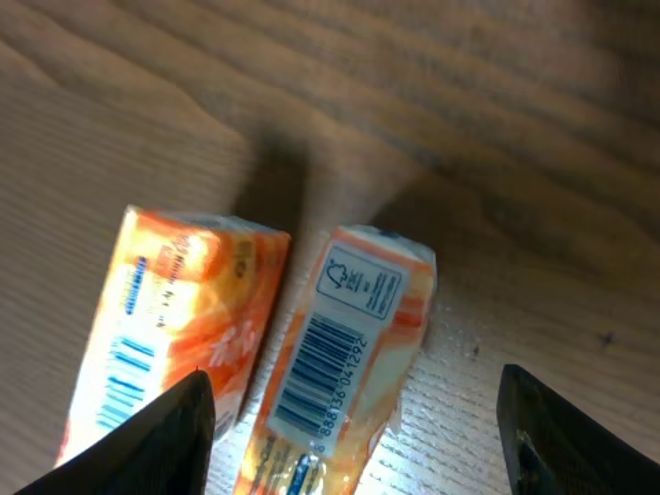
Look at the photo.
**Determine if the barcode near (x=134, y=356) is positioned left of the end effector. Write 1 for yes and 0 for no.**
1

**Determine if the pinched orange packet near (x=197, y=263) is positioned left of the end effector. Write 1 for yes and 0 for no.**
1

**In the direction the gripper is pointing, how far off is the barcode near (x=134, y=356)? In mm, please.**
12mm.

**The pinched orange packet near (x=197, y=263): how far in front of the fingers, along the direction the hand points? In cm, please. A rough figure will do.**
2cm.

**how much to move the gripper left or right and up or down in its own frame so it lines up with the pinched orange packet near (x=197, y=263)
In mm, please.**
Left by 35mm / up by 25mm.

